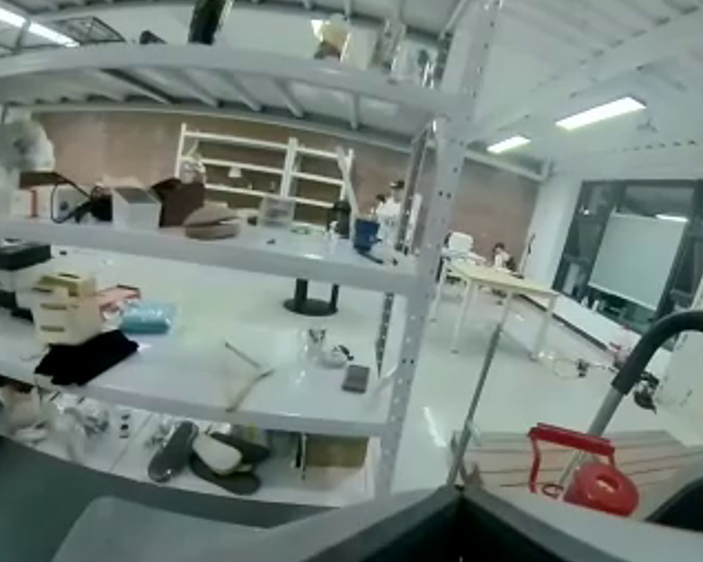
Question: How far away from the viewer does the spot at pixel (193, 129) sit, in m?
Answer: 5.689m

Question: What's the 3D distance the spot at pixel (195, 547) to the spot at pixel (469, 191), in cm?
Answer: 511.7cm

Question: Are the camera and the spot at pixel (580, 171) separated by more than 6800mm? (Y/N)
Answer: N

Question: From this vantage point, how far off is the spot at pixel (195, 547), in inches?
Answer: 22.7in

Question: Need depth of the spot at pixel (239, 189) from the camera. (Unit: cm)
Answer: 564.9cm

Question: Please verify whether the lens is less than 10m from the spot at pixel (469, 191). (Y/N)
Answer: Y

